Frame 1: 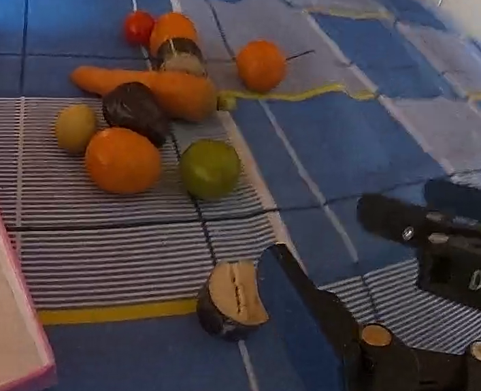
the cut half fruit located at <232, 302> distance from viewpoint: 17cm
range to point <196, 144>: 22cm
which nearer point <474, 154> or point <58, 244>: point <58, 244>
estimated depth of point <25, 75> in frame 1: 25cm
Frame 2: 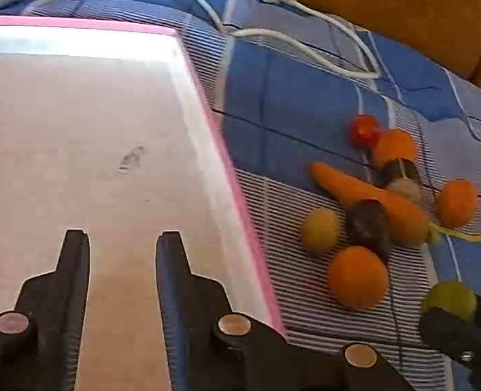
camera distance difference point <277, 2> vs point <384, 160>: 16cm
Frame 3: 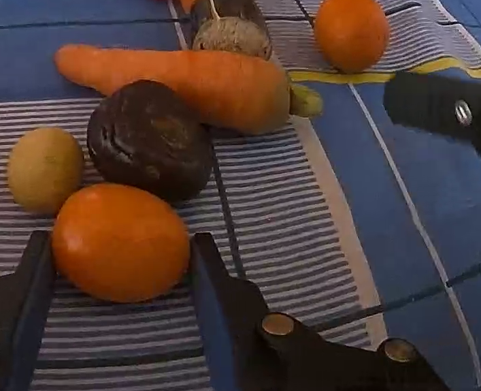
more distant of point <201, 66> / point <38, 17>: point <38, 17>
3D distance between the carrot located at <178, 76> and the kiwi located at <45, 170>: 6cm
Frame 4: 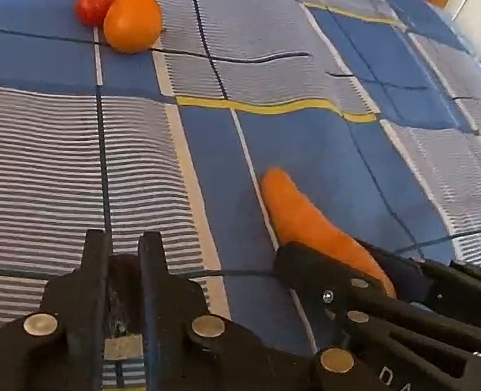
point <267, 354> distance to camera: 8cm
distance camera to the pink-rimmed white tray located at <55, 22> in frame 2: 26cm
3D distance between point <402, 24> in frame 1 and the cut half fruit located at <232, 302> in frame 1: 50cm
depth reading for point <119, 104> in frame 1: 22cm
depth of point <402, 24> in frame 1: 52cm
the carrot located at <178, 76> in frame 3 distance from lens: 14cm
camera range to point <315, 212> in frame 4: 19cm
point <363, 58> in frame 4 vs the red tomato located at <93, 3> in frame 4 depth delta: 13cm
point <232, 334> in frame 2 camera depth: 8cm
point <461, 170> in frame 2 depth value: 38cm
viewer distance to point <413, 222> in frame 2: 27cm
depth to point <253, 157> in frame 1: 26cm
